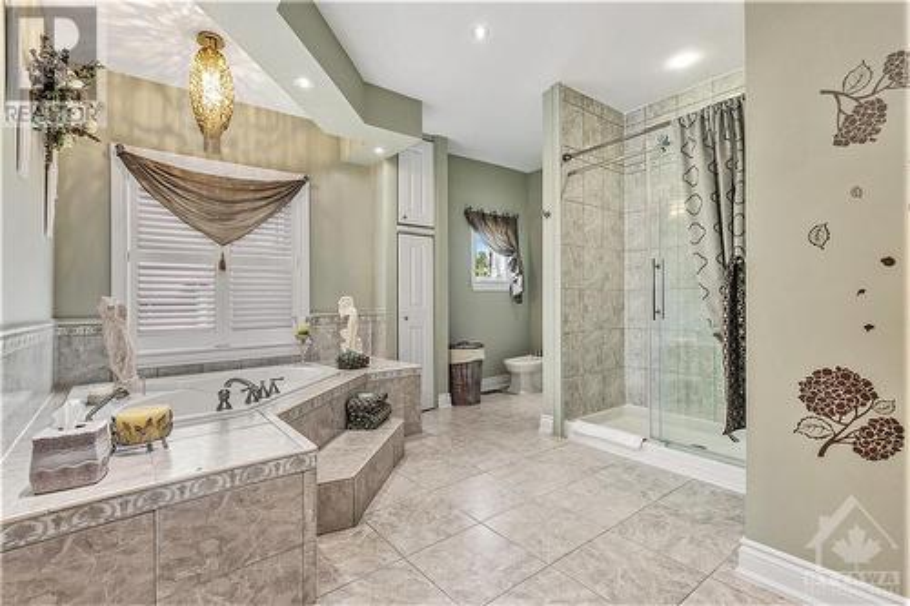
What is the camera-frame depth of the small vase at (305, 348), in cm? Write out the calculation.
Opposite edges: (303, 331), (307, 360)
Physical size across the line of sight ≈ 26.6 cm
Size in the image = √((307 - 303)² + (360 - 331)²) = 29 px
Focal length ≈ 400 px
Distance from the camera = focal length · physical size / size in the image = 400 · 26.6 / 29 = 366.9 cm
